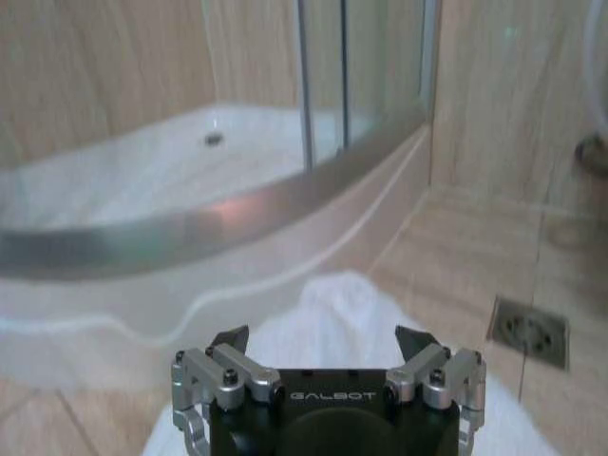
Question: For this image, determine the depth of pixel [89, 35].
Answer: 92.4cm

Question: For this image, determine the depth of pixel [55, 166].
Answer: 86.7cm

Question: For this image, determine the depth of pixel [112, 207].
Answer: 76.3cm

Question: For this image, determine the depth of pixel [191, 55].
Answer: 117.8cm

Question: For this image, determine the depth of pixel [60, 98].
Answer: 88.9cm

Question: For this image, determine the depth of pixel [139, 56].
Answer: 103.9cm

